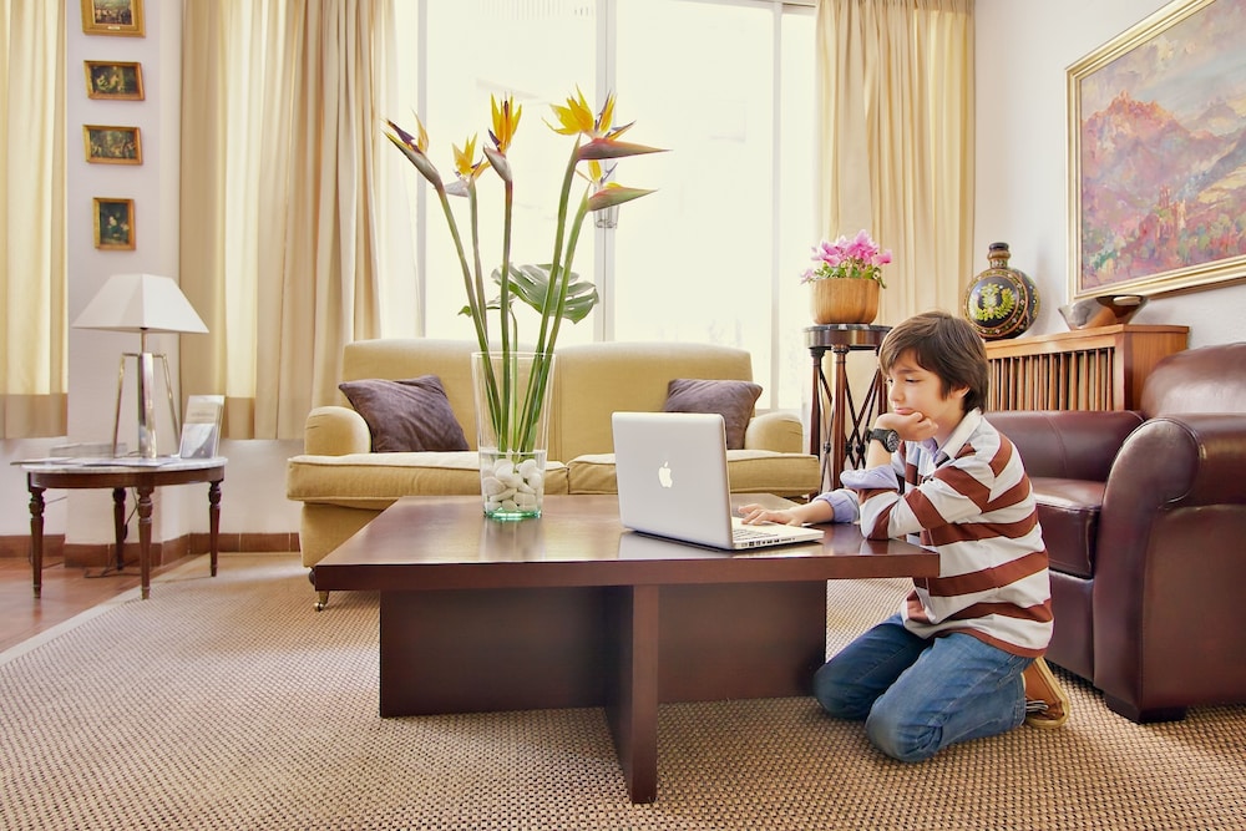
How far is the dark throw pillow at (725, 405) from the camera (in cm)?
310.7
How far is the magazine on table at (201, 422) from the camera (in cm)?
299.4
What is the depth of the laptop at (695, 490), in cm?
130.2
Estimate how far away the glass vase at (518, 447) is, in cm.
153.8
